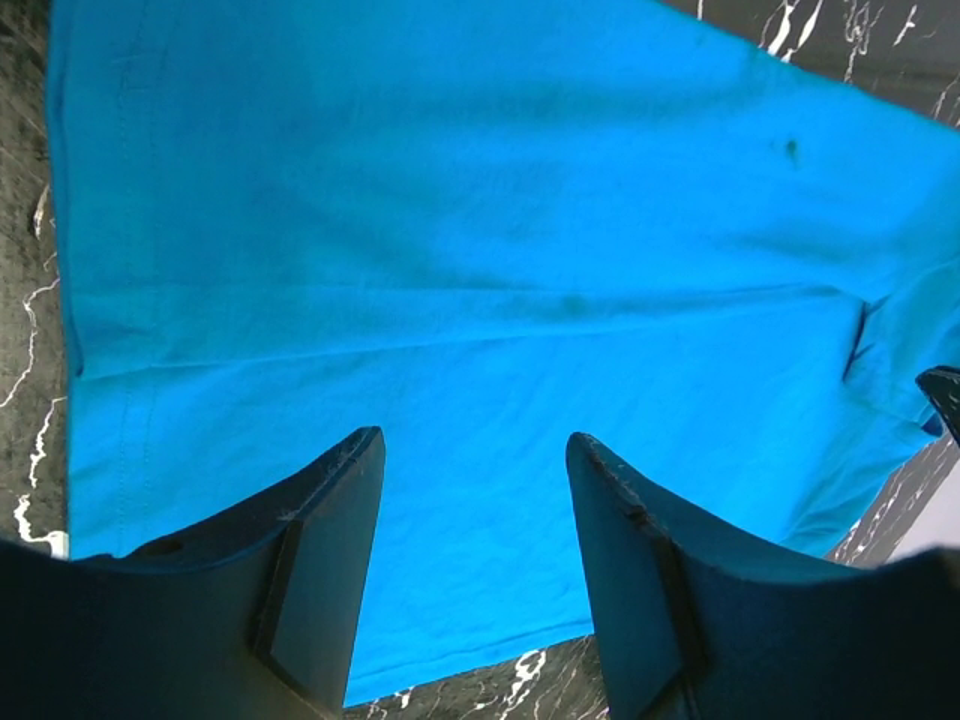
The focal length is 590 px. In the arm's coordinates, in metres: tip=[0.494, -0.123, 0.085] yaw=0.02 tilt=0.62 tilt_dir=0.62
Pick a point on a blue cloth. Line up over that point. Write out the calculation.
Blue cloth: pixel (491, 228)
Spot straight below the gripper: (376, 334)
Error right in the picture ≈ 0.044 m
Error up in the picture ≈ 0.030 m
Picture right, in the arm's axes = (cos(yaw), sin(yaw)) = (cos(0.02), sin(0.02)) = (1.000, 0.020)
Picture up, in the arm's axes = (-sin(yaw), cos(yaw)) = (-0.020, 1.000)
Move = error right × picture right + error up × picture up = 0.044 × (1.000, 0.020) + 0.030 × (-0.020, 1.000) = (0.043, 0.031) m
Target = tip + move = (0.494, -0.123) + (0.043, 0.031) = (0.537, -0.092) m
Length of the move = √(0.043² + 0.031²) = 0.053 m
Lined up to begin with (within 0.02 m)? 0.053 ≥ 0.02, so no
